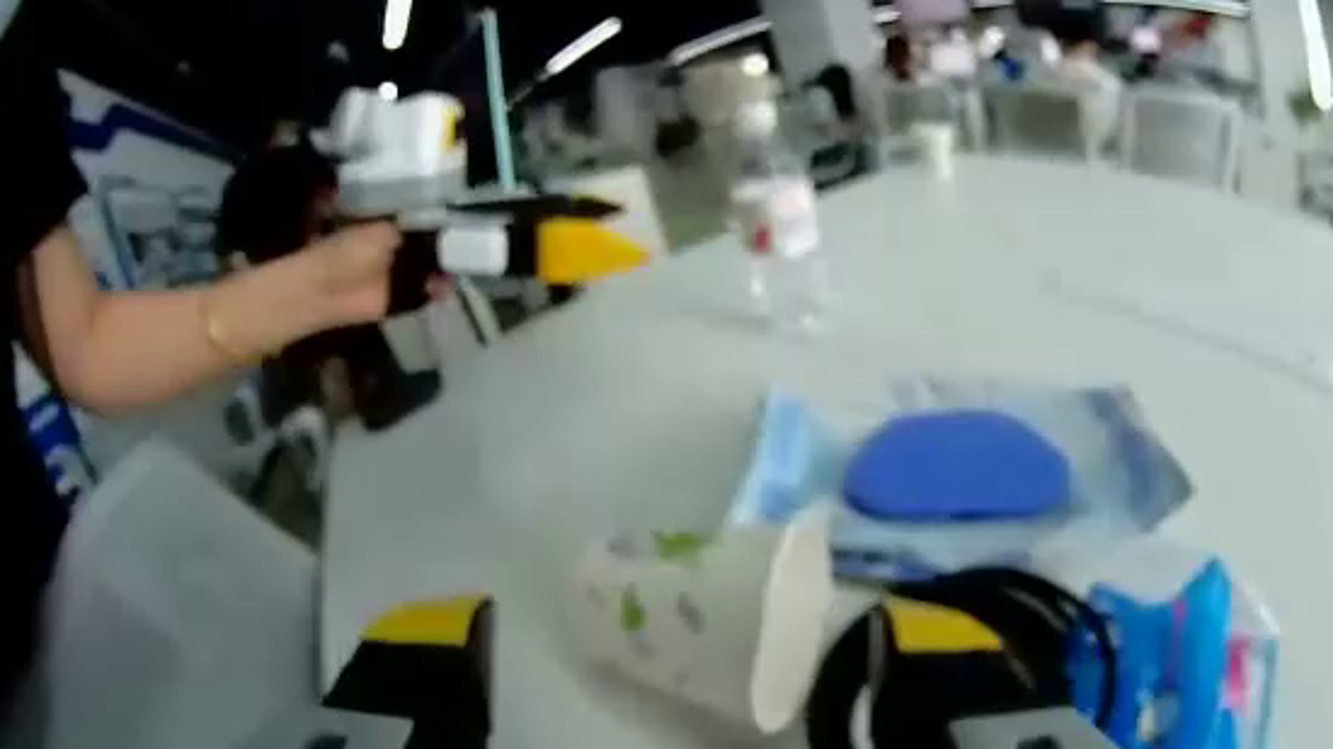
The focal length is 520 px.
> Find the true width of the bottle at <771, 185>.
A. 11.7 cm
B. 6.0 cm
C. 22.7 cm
B
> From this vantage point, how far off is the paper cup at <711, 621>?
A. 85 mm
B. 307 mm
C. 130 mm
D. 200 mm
C
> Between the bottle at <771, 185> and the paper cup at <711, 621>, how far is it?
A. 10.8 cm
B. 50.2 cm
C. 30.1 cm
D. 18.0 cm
C
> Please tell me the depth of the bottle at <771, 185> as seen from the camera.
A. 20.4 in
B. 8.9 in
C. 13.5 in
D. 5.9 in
C
